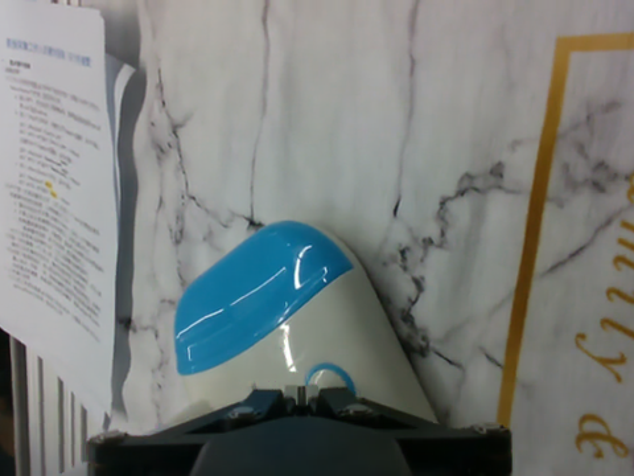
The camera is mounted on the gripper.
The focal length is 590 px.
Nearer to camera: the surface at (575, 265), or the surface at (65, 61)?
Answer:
surface at (575, 265)
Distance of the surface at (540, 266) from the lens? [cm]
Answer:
22.6
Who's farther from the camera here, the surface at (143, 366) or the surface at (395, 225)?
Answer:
surface at (143, 366)
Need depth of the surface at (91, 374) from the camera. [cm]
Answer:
48.3
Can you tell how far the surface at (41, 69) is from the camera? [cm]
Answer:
45.9
